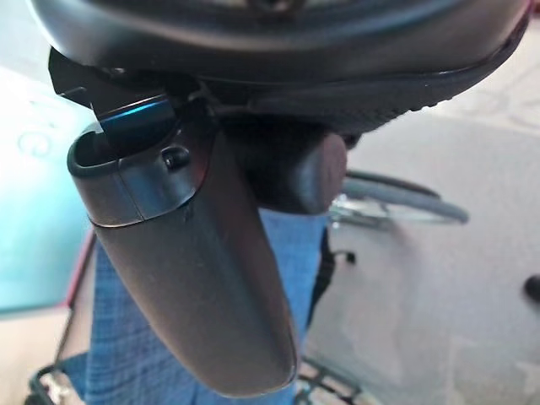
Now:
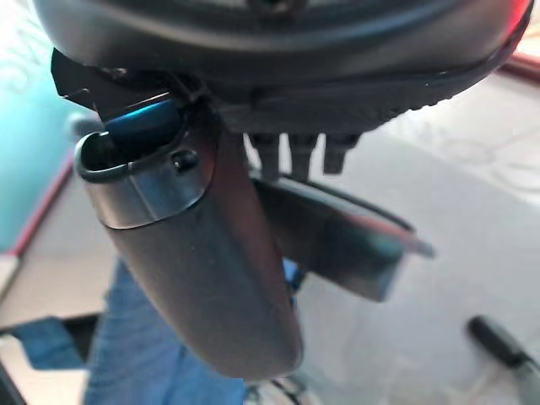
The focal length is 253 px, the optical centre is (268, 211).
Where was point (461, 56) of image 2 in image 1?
on the gripper
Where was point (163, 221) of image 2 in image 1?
on the gripper
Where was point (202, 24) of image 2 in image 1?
on the gripper
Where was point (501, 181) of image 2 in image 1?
[521, 123]
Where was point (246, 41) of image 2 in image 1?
on the gripper
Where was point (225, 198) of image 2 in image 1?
on the gripper
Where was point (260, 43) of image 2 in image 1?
on the gripper
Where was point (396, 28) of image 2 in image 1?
on the gripper
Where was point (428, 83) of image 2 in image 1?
on the gripper
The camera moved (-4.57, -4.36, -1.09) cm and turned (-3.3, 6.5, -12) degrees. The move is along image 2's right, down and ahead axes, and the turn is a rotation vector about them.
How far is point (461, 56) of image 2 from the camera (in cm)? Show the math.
Match in image 1: it moves with the camera, so can't triangulate
Estimated depth ≈ 4.9 cm
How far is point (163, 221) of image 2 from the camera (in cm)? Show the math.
Match in image 1: it moves with the camera, so can't triangulate
Estimated depth ≈ 5.7 cm
